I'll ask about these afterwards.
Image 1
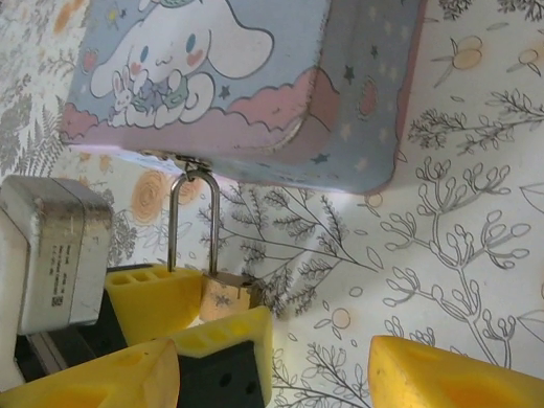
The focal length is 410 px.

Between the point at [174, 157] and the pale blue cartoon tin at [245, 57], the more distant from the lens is the point at [174, 157].
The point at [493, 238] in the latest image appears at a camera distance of 6 inches.
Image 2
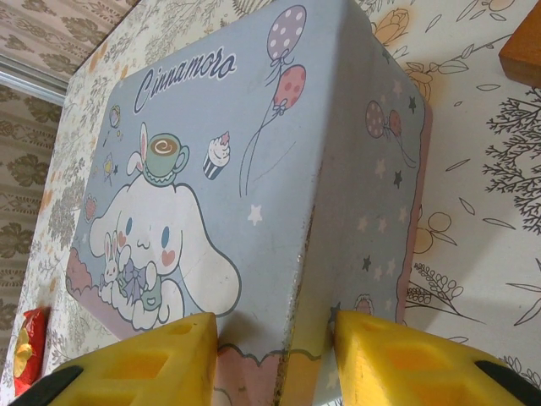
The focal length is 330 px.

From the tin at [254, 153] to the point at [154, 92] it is 3 inches.
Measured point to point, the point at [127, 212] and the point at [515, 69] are 7 inches apart.
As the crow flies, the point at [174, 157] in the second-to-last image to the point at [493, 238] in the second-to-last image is 5 inches.
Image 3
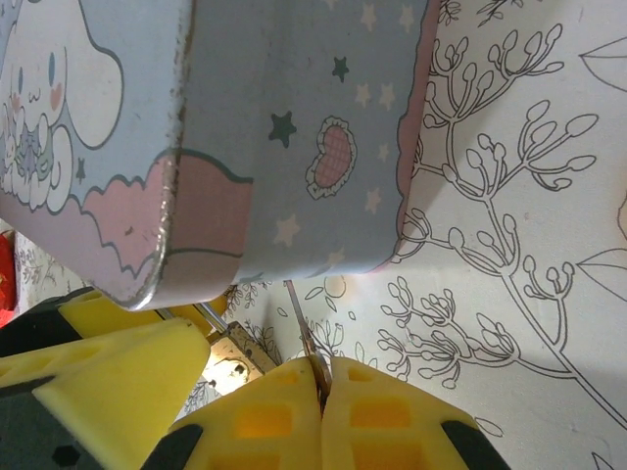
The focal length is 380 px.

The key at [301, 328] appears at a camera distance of 5 inches.
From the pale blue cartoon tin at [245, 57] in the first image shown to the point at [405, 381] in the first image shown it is 5 inches.
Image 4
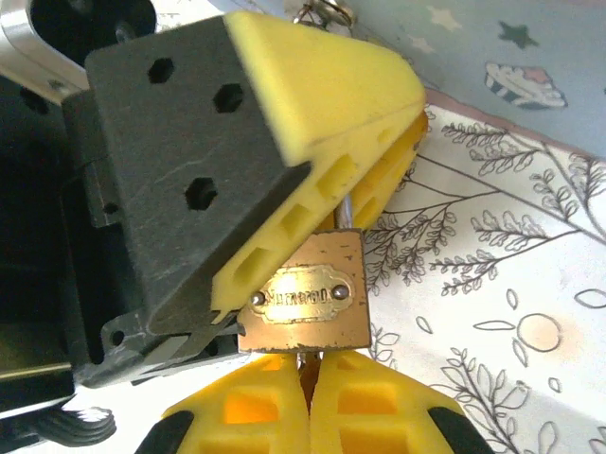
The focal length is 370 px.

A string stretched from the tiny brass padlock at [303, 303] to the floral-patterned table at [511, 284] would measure 2 inches.
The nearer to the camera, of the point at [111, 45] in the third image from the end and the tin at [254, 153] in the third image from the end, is the tin at [254, 153] in the third image from the end.
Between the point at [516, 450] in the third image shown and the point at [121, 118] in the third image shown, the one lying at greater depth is the point at [516, 450] in the third image shown.
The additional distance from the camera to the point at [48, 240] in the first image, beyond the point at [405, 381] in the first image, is 2 inches.
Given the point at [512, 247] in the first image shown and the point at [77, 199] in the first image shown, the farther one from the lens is the point at [512, 247] in the first image shown.
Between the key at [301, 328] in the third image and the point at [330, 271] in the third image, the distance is 2 inches.
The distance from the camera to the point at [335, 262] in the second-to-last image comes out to 4 inches.
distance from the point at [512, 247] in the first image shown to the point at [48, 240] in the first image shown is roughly 6 inches
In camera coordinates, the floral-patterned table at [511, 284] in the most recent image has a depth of 4 inches.
